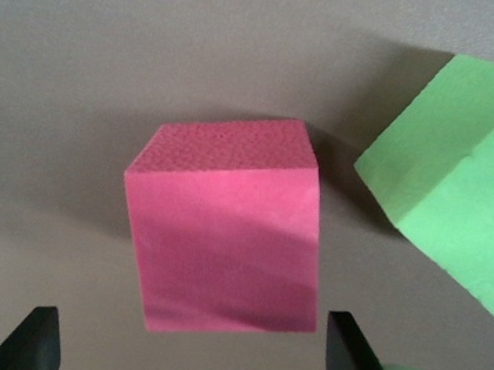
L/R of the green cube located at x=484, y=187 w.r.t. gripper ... right
